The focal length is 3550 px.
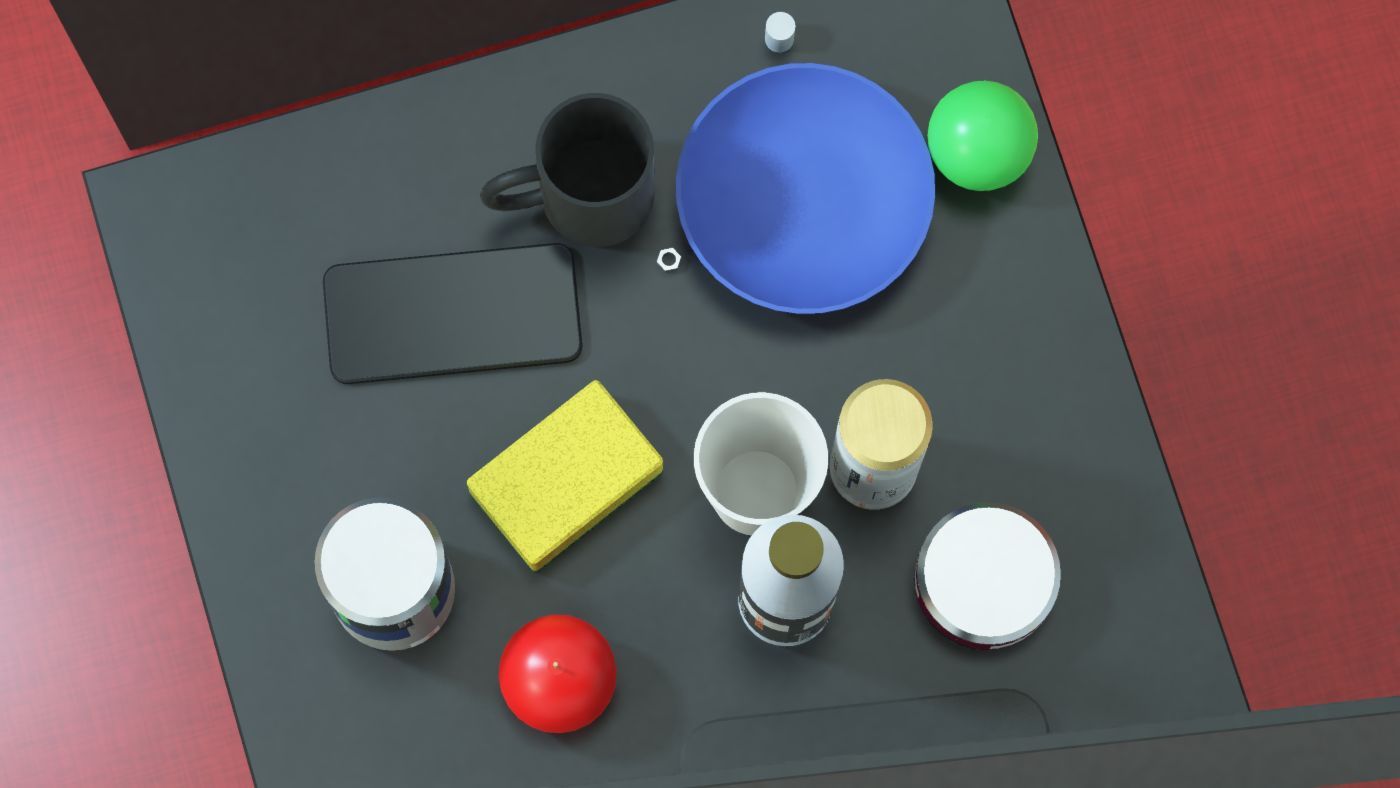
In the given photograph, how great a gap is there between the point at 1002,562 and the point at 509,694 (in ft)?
0.987

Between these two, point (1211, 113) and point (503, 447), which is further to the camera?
point (1211, 113)

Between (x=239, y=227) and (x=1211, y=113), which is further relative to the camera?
(x=1211, y=113)

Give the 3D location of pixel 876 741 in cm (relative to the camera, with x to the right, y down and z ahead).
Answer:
(10.4, 20.6, 210.0)

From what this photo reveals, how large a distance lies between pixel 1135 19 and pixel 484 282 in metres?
0.889

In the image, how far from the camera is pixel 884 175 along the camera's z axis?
2.174m

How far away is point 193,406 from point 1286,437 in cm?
100.5

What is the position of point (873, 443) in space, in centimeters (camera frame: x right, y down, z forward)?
(9.8, 2.8, 201.1)

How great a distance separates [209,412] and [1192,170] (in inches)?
39.25

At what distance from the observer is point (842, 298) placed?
214.0 centimetres

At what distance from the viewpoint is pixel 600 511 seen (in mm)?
2104

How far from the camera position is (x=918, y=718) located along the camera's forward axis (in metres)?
2.103

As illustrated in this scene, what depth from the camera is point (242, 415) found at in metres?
2.149

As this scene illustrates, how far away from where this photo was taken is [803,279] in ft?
7.089

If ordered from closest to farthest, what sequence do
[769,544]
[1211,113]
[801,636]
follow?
[769,544]
[801,636]
[1211,113]

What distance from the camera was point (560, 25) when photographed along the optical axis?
2.862 m

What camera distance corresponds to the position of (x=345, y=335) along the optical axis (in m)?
2.151
